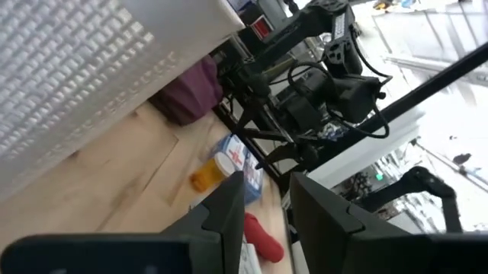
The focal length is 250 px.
with the gripper stationary, does the white cap at (224,163) need to move left to line up with it?

Nope.

Relative to the blue first-aid box at (229,145), is the gripper positioned on the left or the right in this image?

right

